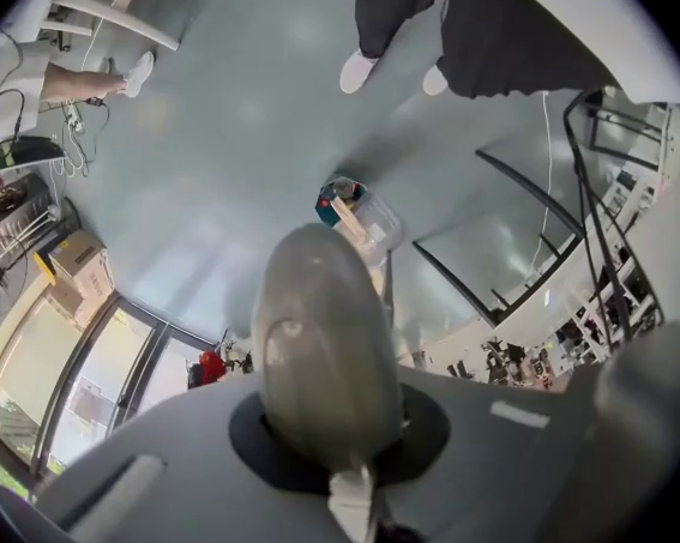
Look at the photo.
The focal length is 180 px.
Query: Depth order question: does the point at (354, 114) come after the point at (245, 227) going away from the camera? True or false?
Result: false
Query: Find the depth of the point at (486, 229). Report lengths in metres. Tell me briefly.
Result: 1.108m from the camera.
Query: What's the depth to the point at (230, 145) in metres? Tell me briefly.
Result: Somewhere near 0.688m.
